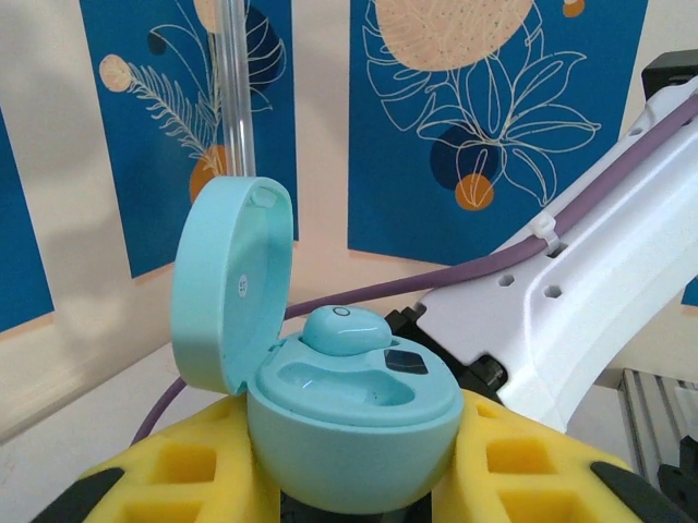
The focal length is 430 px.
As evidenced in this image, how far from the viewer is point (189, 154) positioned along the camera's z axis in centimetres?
75.7

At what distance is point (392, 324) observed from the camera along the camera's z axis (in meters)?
0.18

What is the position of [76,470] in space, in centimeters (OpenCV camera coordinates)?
(-31.2, 24.0, 48.6)

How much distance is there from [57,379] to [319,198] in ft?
1.67

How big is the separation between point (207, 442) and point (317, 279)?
2.672 ft

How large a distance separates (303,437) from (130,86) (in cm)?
71.0

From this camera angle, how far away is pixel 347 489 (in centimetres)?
6.9

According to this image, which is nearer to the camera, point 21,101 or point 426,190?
point 21,101

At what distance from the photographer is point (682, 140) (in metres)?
0.17

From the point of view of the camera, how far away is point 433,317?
0.564 feet

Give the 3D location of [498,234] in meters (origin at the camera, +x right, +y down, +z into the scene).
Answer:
(0.244, -0.043, 0.700)

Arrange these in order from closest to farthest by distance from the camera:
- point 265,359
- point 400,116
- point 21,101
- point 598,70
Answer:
point 265,359 → point 21,101 → point 598,70 → point 400,116

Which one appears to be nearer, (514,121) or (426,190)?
(514,121)

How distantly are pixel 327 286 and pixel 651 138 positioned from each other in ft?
2.40

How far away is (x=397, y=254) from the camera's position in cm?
79.0

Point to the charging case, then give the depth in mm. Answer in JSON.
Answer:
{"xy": [349, 418], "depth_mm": 67}

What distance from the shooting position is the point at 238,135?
2.732 feet

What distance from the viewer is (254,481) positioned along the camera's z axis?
0.226ft
